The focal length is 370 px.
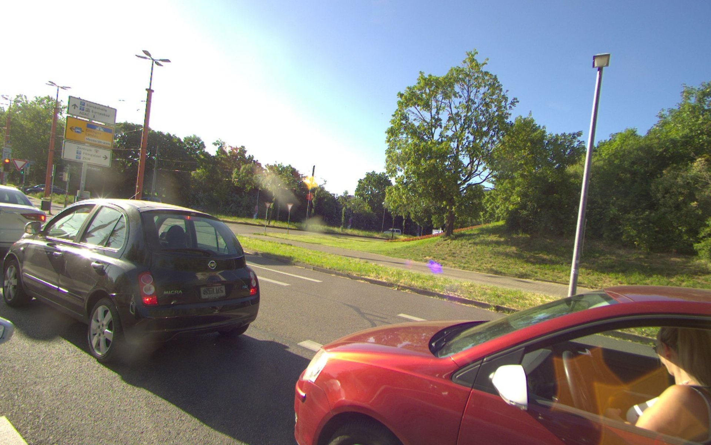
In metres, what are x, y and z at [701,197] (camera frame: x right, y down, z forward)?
(14.82, -1.44, 15.75)

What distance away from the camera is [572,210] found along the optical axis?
1971 centimetres

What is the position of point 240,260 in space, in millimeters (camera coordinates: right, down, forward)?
(-1393, 323, 4346)

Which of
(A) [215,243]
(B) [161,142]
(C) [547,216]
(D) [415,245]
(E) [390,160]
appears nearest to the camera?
(A) [215,243]

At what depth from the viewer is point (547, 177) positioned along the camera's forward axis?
820 inches

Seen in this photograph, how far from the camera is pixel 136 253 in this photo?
350cm

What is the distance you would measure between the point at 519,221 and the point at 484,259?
490cm

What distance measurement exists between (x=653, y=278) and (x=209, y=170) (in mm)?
72366

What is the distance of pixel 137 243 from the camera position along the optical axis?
11.6 ft

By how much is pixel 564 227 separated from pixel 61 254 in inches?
828

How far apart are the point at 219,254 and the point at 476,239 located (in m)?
20.6

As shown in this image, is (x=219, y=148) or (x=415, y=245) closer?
(x=415, y=245)

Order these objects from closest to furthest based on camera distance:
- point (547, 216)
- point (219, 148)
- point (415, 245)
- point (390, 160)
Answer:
point (547, 216)
point (390, 160)
point (415, 245)
point (219, 148)

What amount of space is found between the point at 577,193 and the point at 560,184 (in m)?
1.01

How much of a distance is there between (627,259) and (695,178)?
4603mm

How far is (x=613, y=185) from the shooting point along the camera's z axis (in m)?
19.3

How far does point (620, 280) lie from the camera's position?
14.7 m

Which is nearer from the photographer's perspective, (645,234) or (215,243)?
(215,243)

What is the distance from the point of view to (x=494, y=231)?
75.6ft

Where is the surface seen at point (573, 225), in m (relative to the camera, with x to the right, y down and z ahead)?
(11.40, -0.36, 19.29)

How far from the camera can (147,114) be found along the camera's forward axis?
29328 mm

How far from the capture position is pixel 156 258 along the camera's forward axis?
140 inches
